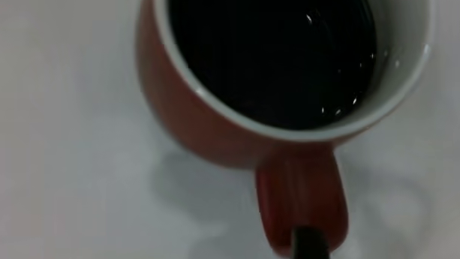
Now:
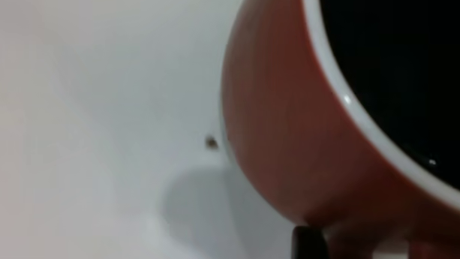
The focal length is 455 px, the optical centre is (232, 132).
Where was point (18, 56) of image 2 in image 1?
out of view
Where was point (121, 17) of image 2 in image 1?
out of view
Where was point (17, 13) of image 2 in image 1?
out of view
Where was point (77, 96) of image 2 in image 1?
out of view
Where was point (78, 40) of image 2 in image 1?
out of view
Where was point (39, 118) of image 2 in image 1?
out of view
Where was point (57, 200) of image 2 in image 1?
out of view
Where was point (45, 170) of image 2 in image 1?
out of view
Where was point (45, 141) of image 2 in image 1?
out of view
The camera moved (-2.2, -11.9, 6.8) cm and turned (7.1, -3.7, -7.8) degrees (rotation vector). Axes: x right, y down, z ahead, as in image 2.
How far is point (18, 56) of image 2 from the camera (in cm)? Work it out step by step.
Same point in image 1: out of view, so can't triangulate
Depth ≈ 16.5 cm
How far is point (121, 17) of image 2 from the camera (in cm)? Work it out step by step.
Same point in image 1: out of view, so can't triangulate
Depth ≈ 17.1 cm
